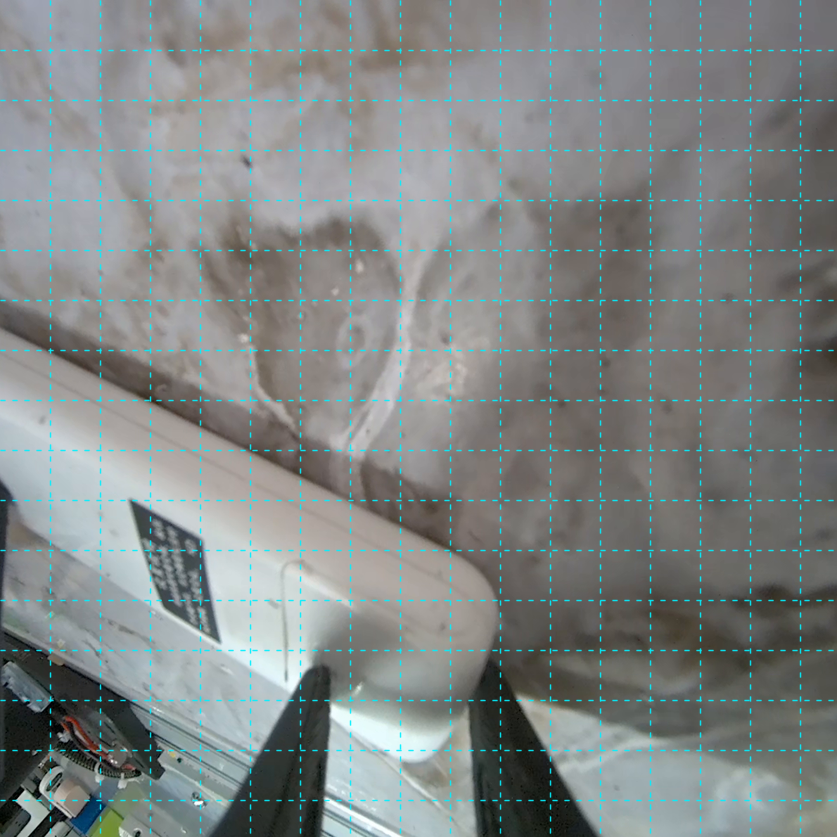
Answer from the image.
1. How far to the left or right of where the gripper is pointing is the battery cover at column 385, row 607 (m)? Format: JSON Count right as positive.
{"right_m": -0.001}
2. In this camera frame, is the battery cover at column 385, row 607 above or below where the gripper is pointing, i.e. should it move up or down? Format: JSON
{"value": "up"}
